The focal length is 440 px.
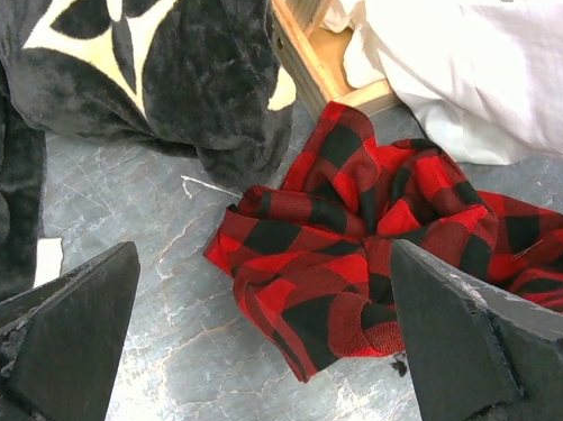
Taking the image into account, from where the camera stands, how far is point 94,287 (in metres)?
0.11

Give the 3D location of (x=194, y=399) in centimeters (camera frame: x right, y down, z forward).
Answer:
(-7.6, 16.5, 38.7)

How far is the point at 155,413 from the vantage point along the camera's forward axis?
37.8cm

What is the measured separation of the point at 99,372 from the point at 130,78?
28.8 centimetres

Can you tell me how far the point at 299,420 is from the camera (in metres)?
0.40

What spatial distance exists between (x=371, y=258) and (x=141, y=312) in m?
0.21

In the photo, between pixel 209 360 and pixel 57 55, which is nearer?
pixel 57 55

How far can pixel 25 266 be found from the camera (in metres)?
0.37

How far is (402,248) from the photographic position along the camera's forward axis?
0.14 metres

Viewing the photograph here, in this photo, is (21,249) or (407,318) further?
(21,249)

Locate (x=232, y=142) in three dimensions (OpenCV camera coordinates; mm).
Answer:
(-43, -60, 378)

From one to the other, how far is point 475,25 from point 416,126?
0.514 feet

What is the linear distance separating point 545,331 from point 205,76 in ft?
1.04

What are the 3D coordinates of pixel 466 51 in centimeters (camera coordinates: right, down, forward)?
(16.2, -14.0, 38.1)

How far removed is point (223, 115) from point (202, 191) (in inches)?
4.03

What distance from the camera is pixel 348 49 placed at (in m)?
0.47

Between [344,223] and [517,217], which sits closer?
[344,223]

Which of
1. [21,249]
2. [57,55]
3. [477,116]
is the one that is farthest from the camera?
[477,116]

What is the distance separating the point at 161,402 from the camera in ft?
1.25

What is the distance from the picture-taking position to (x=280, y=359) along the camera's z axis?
0.41 m

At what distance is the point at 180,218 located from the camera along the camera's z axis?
427mm

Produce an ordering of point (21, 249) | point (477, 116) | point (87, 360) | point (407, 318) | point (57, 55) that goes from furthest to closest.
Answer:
point (477, 116) > point (21, 249) > point (57, 55) > point (407, 318) > point (87, 360)

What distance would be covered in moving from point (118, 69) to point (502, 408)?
1.156 ft
